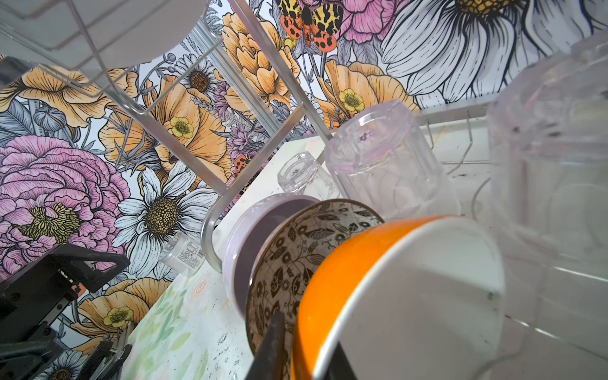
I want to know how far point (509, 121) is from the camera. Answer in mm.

87 mm

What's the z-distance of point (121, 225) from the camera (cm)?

59.0 cm

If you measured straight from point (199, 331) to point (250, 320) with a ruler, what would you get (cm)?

33.8 cm

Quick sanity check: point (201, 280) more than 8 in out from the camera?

yes

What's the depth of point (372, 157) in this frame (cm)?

13.7 cm

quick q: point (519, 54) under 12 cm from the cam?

no

